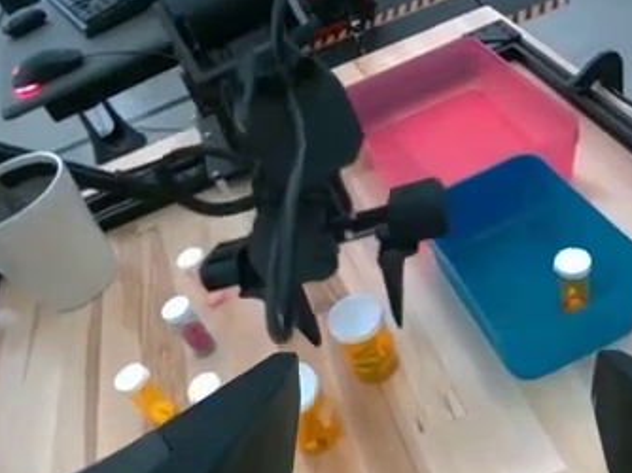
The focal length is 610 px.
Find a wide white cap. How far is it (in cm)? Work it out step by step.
Position in the image: (356, 315)
Opposite edges: (327, 326), (381, 312)
Size in pixels = sqrt((381 - 327)**2 + (326 - 312)**2) = 56 px
Real size ~ 4.4 cm
Depth = focal length * real size / size in pixels = 610 * 4.4 / 56 = 47.9 cm
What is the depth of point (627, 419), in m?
0.091
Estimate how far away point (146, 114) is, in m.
2.367
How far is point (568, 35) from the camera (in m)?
2.525
